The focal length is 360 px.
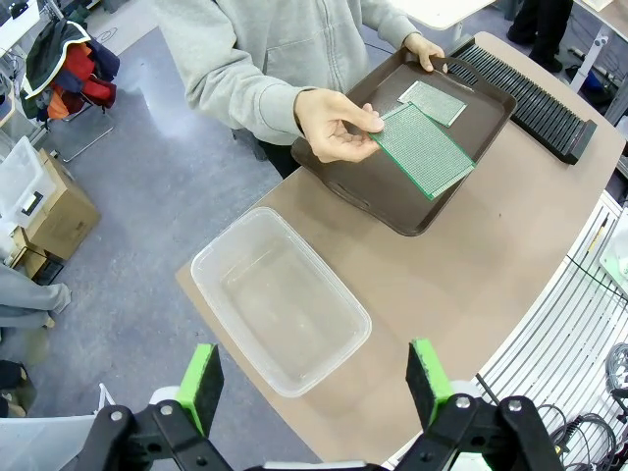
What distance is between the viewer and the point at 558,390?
2.229ft

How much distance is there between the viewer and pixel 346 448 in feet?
1.945

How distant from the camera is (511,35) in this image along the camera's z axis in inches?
81.14

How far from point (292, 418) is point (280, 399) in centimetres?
4.5

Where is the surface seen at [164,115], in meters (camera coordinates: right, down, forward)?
(-1.018, -0.827, 2.133)

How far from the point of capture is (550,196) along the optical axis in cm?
71.9

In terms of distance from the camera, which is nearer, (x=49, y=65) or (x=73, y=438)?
(x=73, y=438)

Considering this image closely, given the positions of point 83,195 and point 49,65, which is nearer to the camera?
point 49,65

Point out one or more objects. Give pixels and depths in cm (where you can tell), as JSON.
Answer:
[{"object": "held PCB", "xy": [424, 149], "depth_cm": 42.8}, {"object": "clear tub", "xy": [280, 299]}]

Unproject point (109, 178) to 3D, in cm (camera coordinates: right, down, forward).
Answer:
(-133.5, -38.9, 199.8)

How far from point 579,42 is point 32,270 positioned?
439.7cm

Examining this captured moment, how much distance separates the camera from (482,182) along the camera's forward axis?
750mm

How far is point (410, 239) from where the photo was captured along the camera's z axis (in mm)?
723

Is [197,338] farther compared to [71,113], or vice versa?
[71,113]

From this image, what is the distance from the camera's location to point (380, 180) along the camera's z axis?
595mm

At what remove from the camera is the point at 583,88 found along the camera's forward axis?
187.0cm

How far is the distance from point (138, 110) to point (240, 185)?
3.665 feet

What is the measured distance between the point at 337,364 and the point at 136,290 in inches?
59.31
